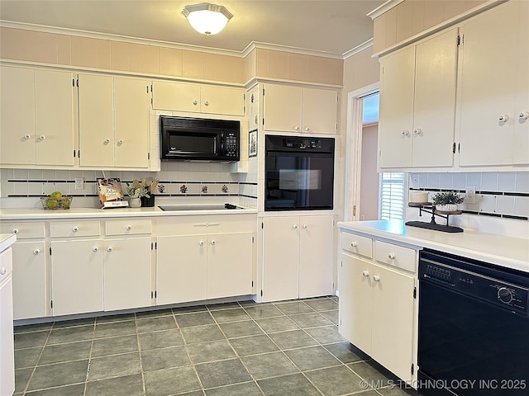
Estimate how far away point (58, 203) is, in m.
3.297
